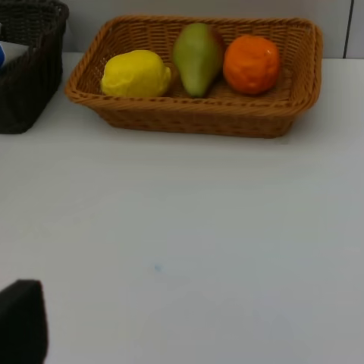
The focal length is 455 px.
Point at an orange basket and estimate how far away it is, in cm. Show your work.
Location: (200, 121)
Endpoints: (71, 73), (321, 78)
Apparent size = √((321 − 71)² + (78 − 73)²) = 250 px
Actual size ≈ 29.9 cm
Depth = focal length × actual size / apparent size = 455 × 29.9 / 250 = 54.4 cm
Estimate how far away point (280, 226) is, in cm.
46.9
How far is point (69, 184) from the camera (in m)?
0.535
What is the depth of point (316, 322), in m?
0.395
